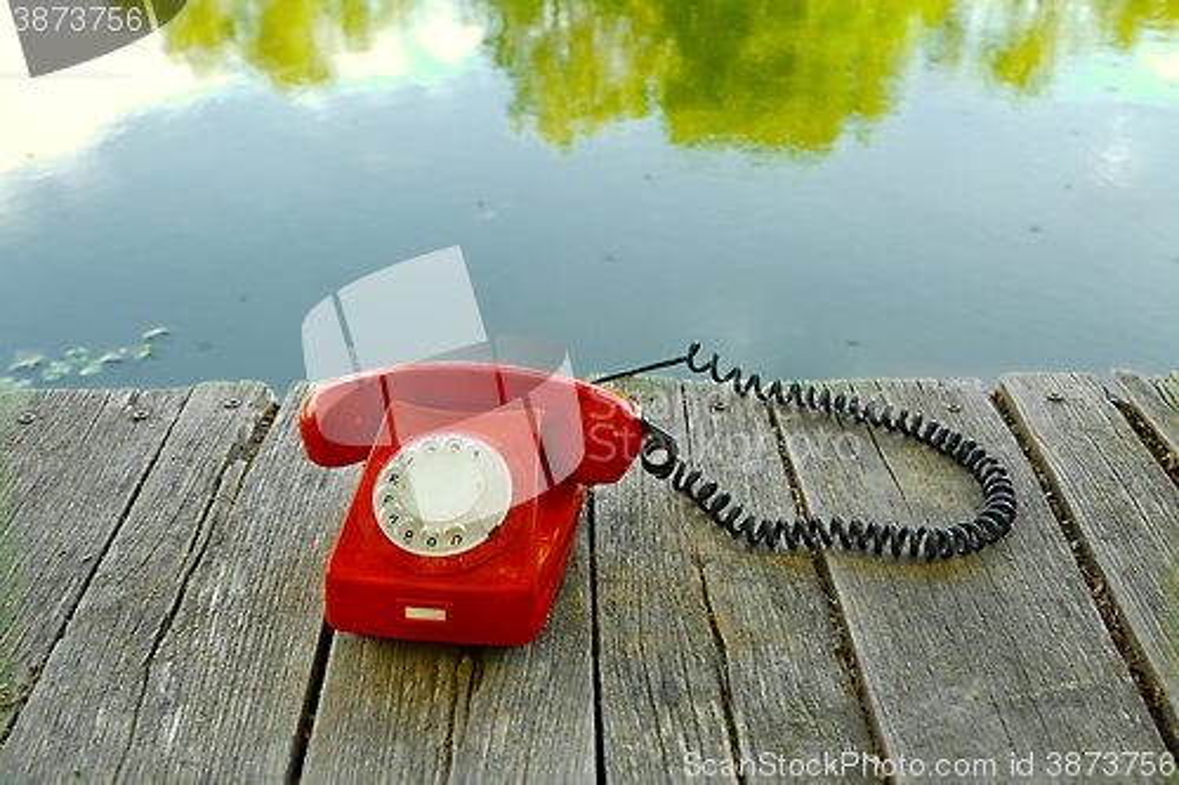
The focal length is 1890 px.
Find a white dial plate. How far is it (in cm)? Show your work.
Position in the image: (442, 493)
Endpoints: (378, 517), (510, 472)
Span in the image = √((510 − 378)² + (517 − 472)²) = 139 px
True span ≈ 8.6 cm
Depth = focal length × true span ÷ span in the image = 1890 × 8.6 ÷ 139 = 116.9 cm
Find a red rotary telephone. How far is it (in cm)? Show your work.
Position in the image: (460, 493)
Endpoints: (326, 602), (600, 387)
Span in the image = √((600 − 326)² + (602 − 387)²) = 348 px
True span ≈ 21.5 cm
Depth = focal length × true span ÷ span in the image = 1890 × 21.5 ÷ 348 = 116.8 cm
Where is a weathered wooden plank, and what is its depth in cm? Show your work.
Position in the image: (965, 614)
Endpoints: (861, 387), (1069, 779)
Span in the image = √((1069 − 861)² + (779 − 387)²) = 444 px
True span ≈ 27.6 cm
Depth = focal length × true span ÷ span in the image = 1890 × 27.6 ÷ 444 = 117.5 cm
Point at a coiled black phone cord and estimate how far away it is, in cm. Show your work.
Position in the image: (835, 526)
Endpoints: (595, 380), (1015, 517)
Span in the image = √((1015 − 595)² + (517 − 380)²) = 442 px
True span ≈ 29.8 cm
Depth = focal length × true span ÷ span in the image = 1890 × 29.8 ÷ 442 = 127.4 cm
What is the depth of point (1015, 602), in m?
1.205
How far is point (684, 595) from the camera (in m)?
1.214
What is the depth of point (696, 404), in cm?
144.9
